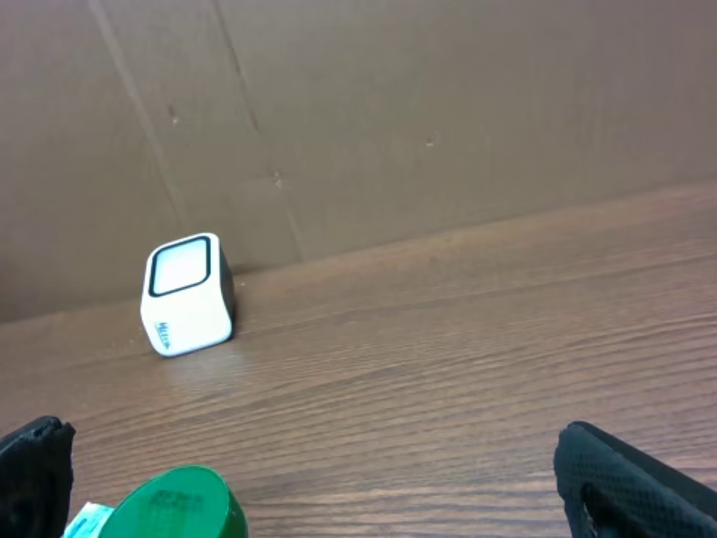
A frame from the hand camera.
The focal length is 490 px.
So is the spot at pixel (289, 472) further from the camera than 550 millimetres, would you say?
No
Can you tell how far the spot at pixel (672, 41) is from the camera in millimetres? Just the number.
522
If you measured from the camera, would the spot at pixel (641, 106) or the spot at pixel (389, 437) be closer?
spot at pixel (389, 437)
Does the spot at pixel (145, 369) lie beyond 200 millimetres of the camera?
Yes
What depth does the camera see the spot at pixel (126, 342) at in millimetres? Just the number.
573
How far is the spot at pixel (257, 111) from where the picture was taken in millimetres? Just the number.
575
